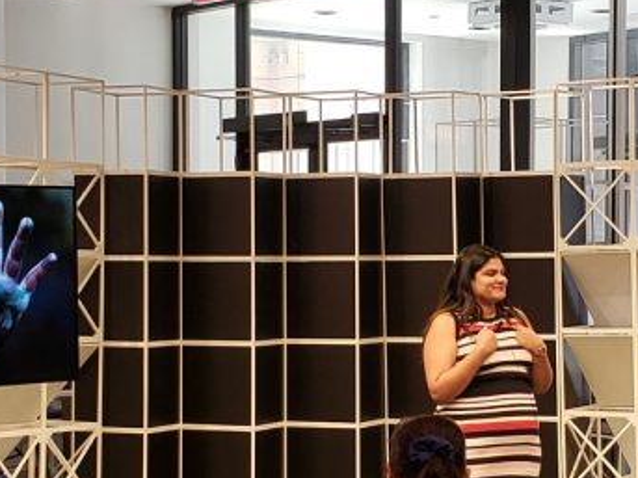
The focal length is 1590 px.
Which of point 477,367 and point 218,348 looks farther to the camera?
point 218,348

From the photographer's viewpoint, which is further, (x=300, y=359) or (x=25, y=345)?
(x=300, y=359)

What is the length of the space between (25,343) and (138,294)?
227 centimetres

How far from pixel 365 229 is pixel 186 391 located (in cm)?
105

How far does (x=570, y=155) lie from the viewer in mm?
9417

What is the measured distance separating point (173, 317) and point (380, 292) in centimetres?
90

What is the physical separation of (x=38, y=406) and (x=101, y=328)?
0.42m

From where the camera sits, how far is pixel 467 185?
696 cm

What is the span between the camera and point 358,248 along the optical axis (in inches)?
270

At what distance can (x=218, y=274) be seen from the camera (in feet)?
22.6

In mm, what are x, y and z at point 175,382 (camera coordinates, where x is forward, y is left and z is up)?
(6920, 618, -620)

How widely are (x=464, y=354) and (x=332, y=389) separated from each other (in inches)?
78.5

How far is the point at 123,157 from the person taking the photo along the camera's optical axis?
11438 millimetres

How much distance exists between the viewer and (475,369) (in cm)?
491

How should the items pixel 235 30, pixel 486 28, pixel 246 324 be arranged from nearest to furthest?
pixel 246 324 < pixel 486 28 < pixel 235 30

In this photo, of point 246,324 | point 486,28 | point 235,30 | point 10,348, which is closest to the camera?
point 10,348

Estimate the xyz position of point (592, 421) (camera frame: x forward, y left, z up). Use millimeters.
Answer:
(7179, -1246, -831)

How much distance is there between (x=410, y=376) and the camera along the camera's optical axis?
696 cm

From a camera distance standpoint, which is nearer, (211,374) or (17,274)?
(17,274)

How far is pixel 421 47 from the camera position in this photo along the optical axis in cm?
992

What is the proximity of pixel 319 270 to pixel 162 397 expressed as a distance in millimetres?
863

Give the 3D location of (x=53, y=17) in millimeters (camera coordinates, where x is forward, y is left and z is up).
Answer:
(11209, 1841, 1536)

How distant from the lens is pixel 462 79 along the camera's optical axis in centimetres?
966
